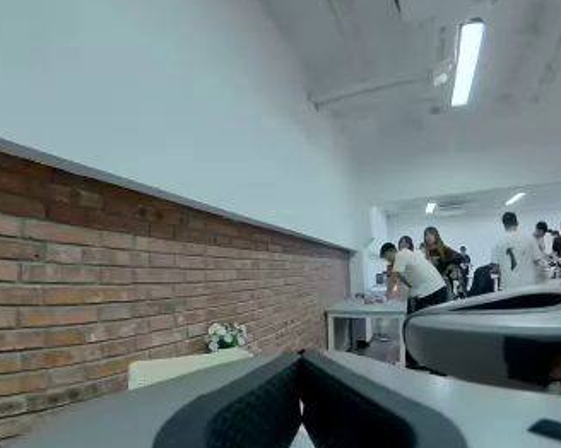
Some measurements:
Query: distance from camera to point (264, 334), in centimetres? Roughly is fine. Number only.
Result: 146
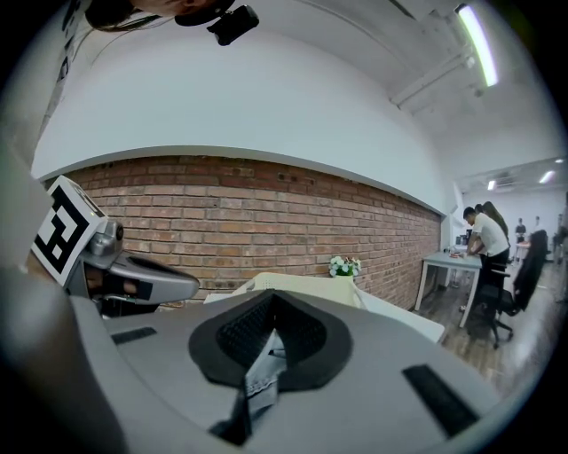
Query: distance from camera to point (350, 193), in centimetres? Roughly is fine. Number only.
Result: 84
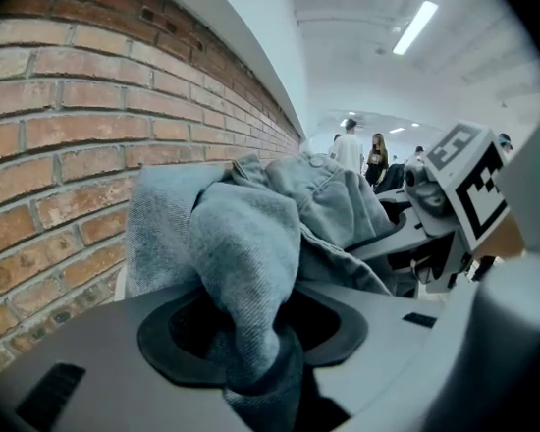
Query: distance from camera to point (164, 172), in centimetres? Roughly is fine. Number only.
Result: 9
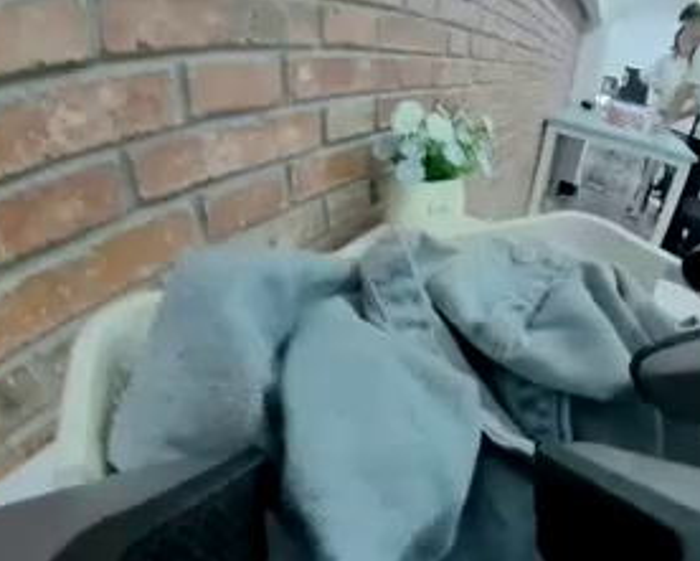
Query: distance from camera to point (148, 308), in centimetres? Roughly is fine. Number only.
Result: 18
